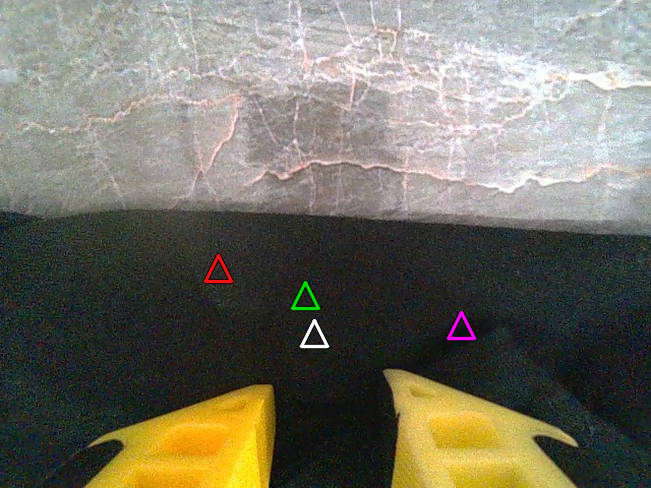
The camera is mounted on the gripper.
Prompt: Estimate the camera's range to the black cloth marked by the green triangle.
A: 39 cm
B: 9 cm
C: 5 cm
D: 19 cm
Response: B: 9 cm

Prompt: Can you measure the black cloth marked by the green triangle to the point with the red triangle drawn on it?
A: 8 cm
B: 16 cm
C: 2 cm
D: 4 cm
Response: C: 2 cm

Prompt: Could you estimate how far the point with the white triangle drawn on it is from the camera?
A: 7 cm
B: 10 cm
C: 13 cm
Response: B: 10 cm

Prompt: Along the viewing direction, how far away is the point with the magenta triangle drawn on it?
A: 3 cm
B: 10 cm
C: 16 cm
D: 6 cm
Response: B: 10 cm

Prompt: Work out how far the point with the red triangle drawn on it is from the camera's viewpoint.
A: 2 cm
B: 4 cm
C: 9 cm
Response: C: 9 cm

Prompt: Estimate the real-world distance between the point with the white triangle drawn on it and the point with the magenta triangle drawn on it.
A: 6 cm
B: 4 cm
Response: B: 4 cm

